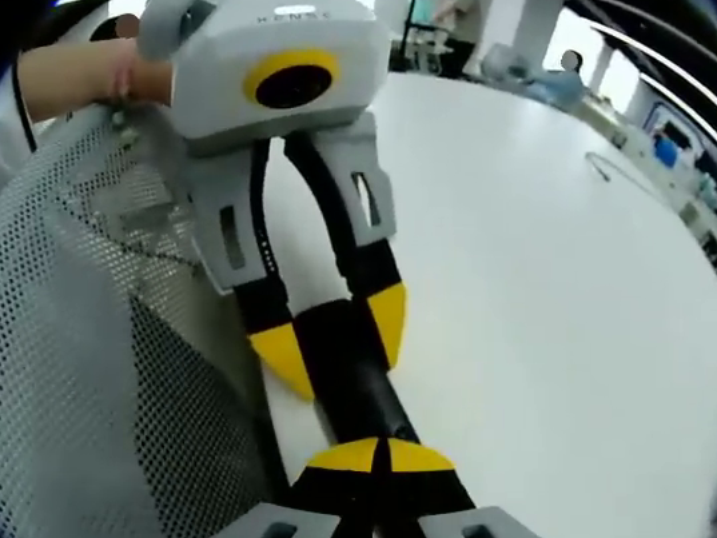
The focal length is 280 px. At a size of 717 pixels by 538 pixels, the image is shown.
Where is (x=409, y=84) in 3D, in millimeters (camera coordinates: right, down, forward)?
(101, -410, 519)

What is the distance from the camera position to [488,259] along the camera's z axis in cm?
20.8

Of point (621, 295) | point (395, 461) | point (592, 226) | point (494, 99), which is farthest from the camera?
point (494, 99)

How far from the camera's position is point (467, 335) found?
0.546ft

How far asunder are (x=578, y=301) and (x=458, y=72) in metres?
2.464

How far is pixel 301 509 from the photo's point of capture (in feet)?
0.155

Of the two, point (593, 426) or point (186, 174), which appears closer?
point (186, 174)

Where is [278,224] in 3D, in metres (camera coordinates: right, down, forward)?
(-0.063, -0.035, 0.214)

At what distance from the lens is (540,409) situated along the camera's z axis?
0.443 ft

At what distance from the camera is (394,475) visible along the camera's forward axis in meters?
0.065

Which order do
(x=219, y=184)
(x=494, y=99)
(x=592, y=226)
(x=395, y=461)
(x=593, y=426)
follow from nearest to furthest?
1. (x=395, y=461)
2. (x=219, y=184)
3. (x=593, y=426)
4. (x=592, y=226)
5. (x=494, y=99)

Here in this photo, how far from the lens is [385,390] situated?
0.409ft

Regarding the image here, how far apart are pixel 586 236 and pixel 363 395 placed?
1.007 feet

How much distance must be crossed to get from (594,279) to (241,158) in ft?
0.992

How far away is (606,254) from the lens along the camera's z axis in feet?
0.771

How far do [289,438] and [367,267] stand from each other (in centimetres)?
9.6

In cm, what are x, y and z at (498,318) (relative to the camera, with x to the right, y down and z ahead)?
(9.6, 3.3, 17.5)

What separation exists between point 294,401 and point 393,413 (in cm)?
5.3

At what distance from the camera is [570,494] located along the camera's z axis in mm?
95

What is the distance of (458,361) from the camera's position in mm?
156

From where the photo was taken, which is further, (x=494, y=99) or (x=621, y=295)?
(x=494, y=99)

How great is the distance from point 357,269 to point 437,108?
43.6cm

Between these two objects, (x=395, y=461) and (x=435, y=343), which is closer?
(x=395, y=461)
